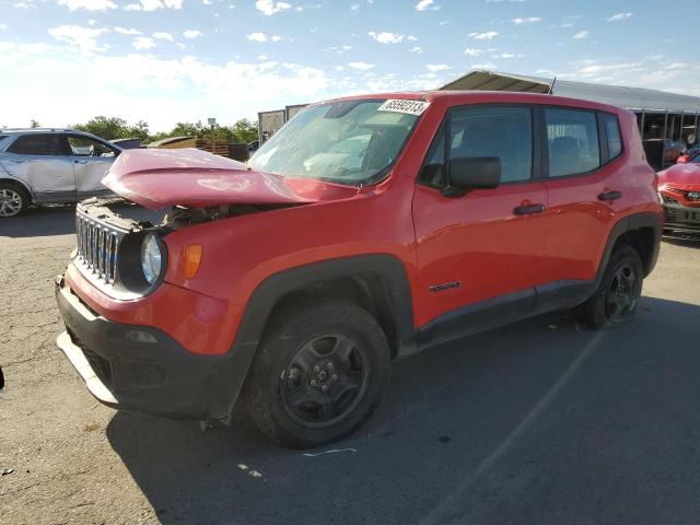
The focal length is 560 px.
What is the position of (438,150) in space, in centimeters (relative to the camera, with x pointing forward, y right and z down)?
(322, 50, -64)

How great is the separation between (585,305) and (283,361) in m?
2.96

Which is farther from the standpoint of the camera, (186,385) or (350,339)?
(350,339)

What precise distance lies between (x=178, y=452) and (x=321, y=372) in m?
0.83

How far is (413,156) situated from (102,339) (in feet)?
5.97

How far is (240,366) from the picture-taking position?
2.57 m

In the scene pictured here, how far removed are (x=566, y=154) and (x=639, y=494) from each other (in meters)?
2.33

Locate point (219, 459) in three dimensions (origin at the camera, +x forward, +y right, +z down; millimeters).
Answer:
(2830, -655, 989)

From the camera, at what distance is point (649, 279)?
649 cm

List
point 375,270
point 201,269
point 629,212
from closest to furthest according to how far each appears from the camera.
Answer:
point 201,269 < point 375,270 < point 629,212

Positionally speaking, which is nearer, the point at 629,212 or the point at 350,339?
the point at 350,339

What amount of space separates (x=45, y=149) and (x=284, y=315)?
402 inches

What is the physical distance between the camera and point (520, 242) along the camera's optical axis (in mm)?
3590

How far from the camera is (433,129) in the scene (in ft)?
10.6

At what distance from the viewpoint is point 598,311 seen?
15.1 ft

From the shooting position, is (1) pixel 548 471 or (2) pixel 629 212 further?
(2) pixel 629 212

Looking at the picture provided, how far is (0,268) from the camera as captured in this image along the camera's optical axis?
6645 mm

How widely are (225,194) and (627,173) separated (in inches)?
132

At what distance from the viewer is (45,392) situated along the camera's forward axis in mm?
3535

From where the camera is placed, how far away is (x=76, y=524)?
2.36 m

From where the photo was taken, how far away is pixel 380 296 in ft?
9.98

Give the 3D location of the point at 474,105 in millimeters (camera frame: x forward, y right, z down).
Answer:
(3453, 759, -960)

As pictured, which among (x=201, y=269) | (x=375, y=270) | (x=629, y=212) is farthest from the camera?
(x=629, y=212)
